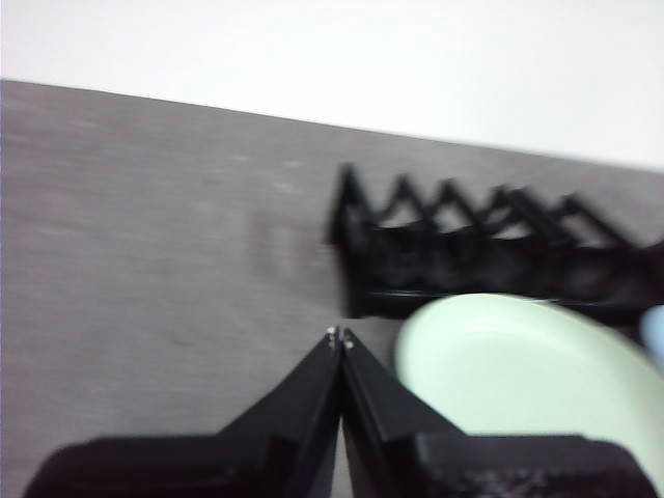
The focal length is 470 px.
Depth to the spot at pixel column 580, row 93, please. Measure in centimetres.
about 84.1 cm
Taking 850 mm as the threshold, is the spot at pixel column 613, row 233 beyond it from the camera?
no
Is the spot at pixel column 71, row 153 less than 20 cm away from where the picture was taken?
no
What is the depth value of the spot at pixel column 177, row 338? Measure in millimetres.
about 297 mm
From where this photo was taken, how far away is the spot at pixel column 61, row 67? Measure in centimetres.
about 66.1 cm
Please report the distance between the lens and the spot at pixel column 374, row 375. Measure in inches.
about 3.9 in
